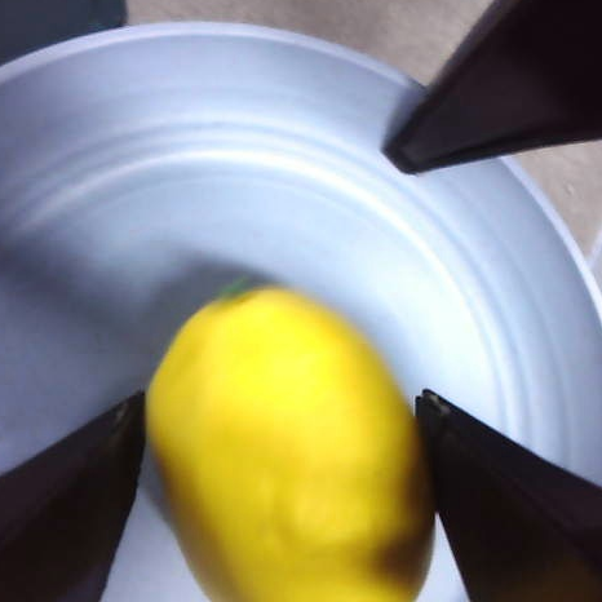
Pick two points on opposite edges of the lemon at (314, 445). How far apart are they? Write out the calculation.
Real size ~ 5.5 cm
Endpoints: (151, 445), (420, 445)
Size in the image = 420 - 151 = 269 px
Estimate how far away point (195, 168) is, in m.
0.18
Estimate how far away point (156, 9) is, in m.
0.29
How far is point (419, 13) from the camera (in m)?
0.31
